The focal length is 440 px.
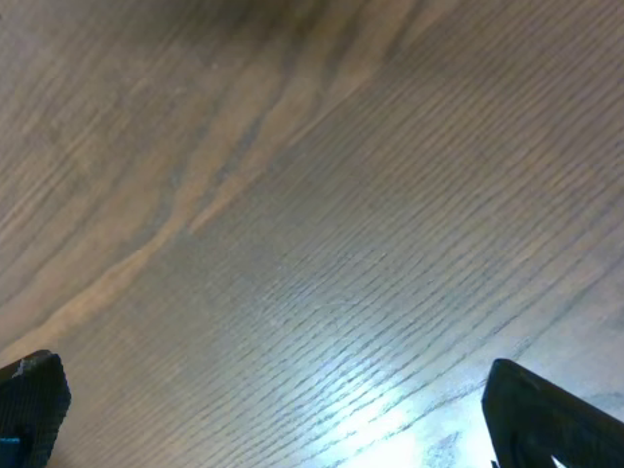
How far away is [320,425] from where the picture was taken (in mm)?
259

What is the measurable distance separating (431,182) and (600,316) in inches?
4.28

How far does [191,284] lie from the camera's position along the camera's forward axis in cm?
25.5

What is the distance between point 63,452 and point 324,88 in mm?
293

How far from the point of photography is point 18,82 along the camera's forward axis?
247 mm

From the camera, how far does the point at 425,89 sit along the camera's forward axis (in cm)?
22.6

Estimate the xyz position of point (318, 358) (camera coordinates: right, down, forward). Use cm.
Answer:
(0.3, 7.2, 25.3)

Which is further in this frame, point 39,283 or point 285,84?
point 39,283

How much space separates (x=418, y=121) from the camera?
0.750ft

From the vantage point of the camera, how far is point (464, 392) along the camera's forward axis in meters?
0.248

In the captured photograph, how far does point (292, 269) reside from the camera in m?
0.247

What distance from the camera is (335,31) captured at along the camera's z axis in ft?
0.741

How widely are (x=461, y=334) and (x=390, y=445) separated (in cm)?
7.8

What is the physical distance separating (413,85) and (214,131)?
108mm

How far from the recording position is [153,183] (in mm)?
248

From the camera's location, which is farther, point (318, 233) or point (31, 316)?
point (31, 316)

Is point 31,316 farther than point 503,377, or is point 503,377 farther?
point 31,316

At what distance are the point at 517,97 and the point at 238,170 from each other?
5.73 inches

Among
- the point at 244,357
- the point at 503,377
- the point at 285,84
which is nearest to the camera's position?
the point at 503,377

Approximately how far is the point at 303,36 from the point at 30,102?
16.9 cm

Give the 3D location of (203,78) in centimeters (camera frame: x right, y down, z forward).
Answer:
(-6.0, -8.6, 23.6)

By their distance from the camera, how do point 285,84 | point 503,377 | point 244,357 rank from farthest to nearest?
point 244,357, point 285,84, point 503,377

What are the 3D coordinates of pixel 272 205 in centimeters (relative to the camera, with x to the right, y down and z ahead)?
(-2.3, -1.6, 24.3)
